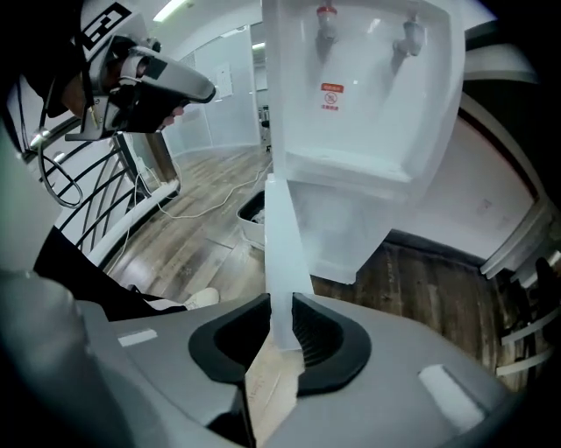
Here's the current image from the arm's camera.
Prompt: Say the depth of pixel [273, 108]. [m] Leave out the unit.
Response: 0.168

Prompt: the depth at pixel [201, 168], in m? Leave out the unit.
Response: 1.541

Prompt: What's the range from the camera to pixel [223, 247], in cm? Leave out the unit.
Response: 63.8

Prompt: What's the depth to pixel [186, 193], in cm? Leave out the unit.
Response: 107.2

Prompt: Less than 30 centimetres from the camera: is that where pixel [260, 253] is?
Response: Nope.

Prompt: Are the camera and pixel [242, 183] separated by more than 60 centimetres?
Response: Yep.

